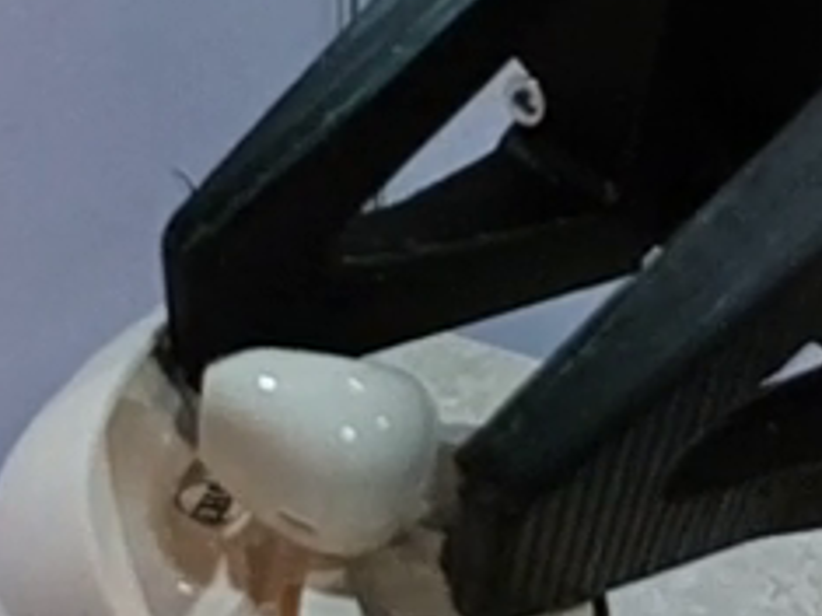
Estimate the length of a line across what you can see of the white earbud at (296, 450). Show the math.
Real span: about 1.7 cm
Opposite edges: (197, 434), (432, 472)
Span in the image = sqrt((432 - 197)^2 + (472 - 434)^2) = 238 px
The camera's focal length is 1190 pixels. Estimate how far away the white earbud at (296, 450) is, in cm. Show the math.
Depth = focal length * real span / span in the image = 1190 * 1.7 / 238 = 8.5 cm
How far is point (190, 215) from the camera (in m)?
0.089
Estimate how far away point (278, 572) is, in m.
0.081
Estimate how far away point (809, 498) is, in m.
0.096
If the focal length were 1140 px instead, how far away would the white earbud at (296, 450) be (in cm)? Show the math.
Depth = focal length * real span / span in the image = 1140 * 1.7 / 238 = 8.1 cm
